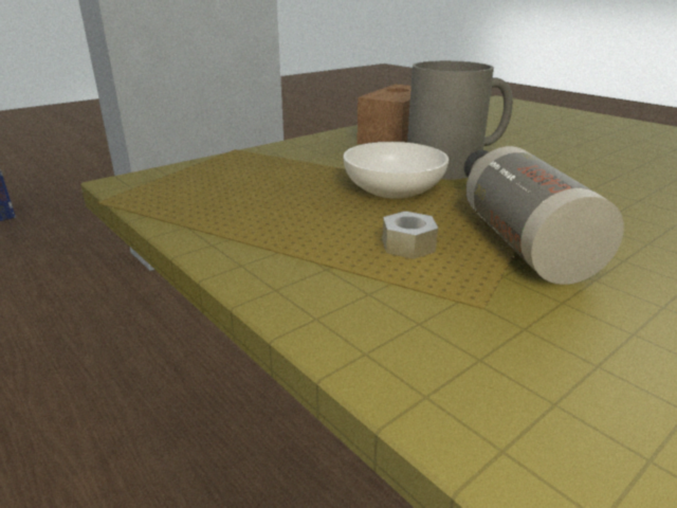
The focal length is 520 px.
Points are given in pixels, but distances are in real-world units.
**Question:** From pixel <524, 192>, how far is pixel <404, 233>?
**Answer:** Approximately 8.8 centimeters

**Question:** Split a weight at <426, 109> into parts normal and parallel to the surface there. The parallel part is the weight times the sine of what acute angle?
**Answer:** Approximately 90°

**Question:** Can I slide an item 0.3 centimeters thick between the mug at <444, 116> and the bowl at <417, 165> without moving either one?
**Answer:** Yes

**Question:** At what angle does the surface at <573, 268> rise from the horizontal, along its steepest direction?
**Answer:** Approximately 90°

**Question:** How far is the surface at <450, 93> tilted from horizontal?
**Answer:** Approximately 90°

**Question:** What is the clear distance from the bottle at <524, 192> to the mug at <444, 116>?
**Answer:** Approximately 5.7 centimeters

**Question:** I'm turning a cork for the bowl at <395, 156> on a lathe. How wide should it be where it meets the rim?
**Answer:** Approximately 9.7 centimeters

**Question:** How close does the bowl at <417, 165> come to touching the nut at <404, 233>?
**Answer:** Approximately 5.5 centimeters

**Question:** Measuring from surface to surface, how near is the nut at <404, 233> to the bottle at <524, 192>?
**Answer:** Approximately 4.1 centimeters

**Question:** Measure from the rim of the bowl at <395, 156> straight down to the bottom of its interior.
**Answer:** Approximately 2.6 centimeters

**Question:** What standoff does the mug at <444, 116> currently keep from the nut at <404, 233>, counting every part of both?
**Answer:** Approximately 15.1 centimeters

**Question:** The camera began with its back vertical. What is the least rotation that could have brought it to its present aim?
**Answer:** Approximately 28°

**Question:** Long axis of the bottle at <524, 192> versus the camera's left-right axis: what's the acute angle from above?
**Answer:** Approximately 81°

